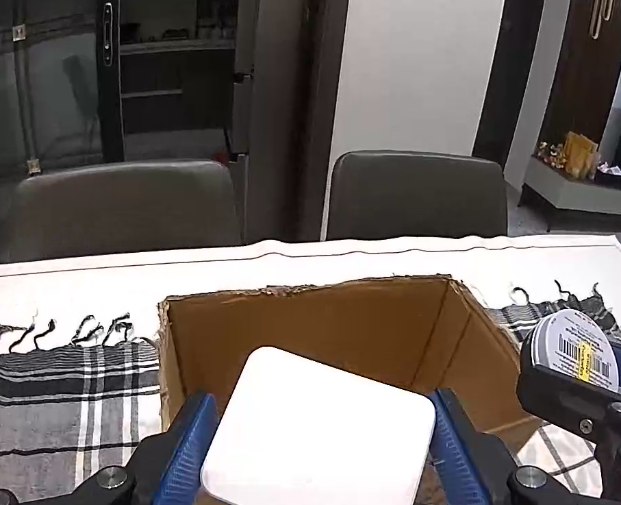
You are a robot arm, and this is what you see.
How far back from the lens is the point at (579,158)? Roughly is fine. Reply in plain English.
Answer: 7 feet from the camera.
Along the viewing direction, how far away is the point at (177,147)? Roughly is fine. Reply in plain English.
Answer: I'd say 10 feet.
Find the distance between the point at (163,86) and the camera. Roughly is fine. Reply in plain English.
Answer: Depth: 10 feet.
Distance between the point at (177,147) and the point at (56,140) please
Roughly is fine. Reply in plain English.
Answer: Approximately 5 feet.
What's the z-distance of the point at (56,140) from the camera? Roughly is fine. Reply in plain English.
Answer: That's 4 feet.
